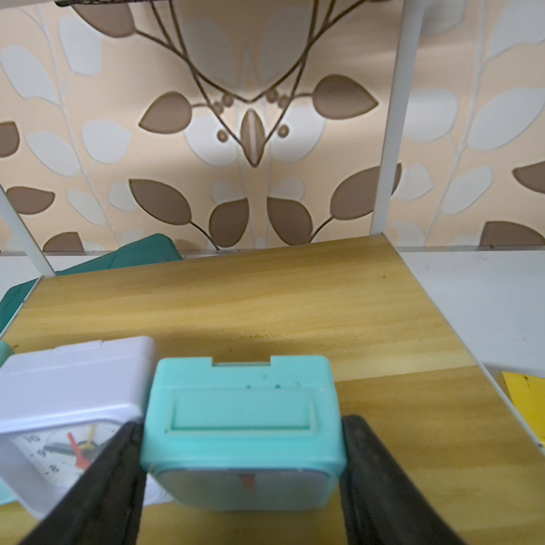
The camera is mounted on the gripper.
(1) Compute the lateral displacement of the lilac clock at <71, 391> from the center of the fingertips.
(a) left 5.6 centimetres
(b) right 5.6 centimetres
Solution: a
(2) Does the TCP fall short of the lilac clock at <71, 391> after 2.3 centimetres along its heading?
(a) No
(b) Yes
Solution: a
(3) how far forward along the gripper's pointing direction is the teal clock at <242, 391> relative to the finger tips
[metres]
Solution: 0.005 metres
